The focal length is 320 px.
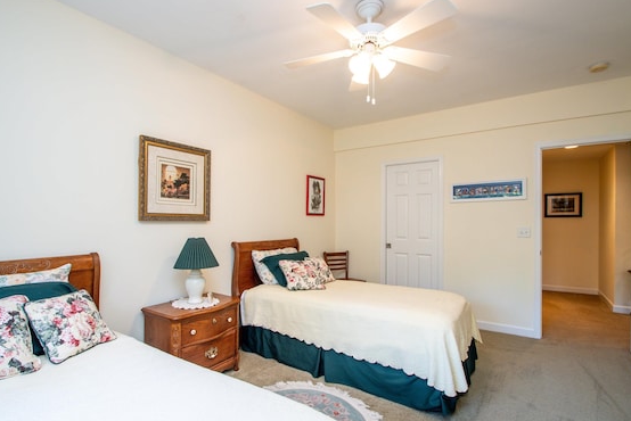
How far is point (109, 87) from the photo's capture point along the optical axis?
7.48 feet

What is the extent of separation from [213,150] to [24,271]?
65.2 inches

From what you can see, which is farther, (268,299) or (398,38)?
(268,299)

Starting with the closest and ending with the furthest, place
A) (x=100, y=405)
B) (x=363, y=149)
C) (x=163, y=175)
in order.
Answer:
1. (x=100, y=405)
2. (x=163, y=175)
3. (x=363, y=149)

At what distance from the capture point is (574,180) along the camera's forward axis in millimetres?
5776

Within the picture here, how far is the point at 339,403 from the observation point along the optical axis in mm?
2205

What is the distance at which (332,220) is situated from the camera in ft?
15.7

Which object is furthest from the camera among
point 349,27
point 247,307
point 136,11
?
point 247,307

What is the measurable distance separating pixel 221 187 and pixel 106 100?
3.72ft

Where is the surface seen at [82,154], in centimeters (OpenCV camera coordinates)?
(-153, -37, 213)

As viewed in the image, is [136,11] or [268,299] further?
[268,299]

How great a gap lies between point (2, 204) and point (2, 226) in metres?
0.13

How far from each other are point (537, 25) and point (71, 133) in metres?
3.18

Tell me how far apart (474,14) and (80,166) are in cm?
275

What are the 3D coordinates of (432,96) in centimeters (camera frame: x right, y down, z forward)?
(126, -123, 352)

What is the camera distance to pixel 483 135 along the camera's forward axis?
3784 mm

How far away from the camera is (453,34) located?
7.74ft

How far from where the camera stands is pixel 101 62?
7.34 feet

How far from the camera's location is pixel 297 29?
7.49 feet

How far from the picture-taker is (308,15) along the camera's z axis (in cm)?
214

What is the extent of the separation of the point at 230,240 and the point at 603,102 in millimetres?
3882

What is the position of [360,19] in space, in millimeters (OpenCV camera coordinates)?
(301, -1274, 2196)

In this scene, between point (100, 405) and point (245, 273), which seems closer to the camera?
point (100, 405)
